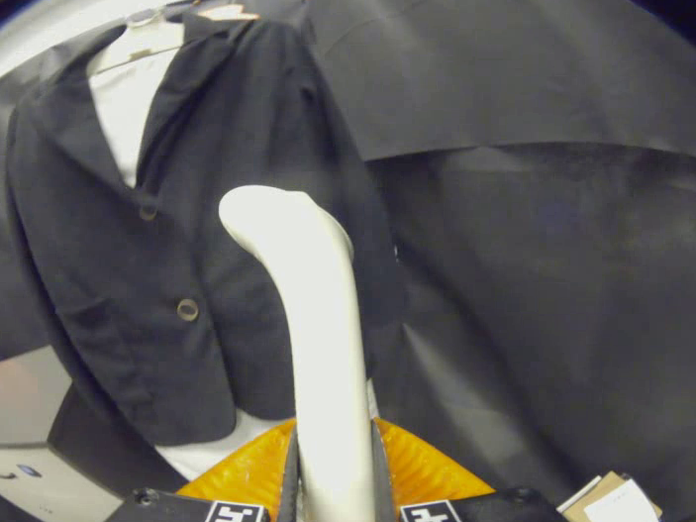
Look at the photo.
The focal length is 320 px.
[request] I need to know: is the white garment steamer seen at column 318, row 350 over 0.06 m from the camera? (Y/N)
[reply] Y
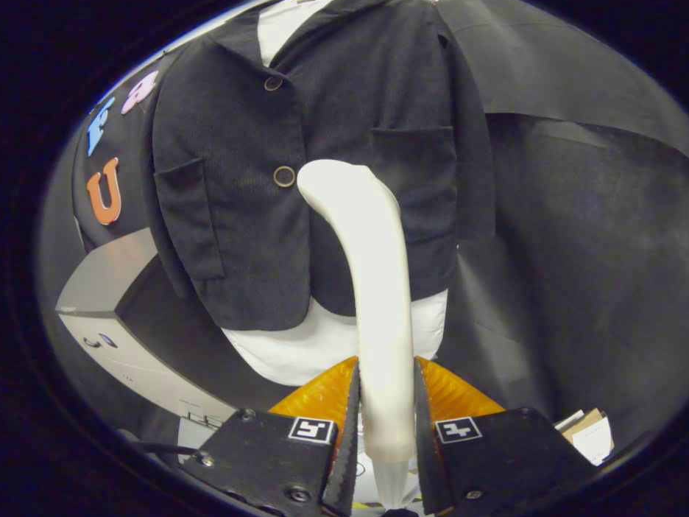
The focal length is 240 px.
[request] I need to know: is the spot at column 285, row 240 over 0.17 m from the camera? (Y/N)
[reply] Y
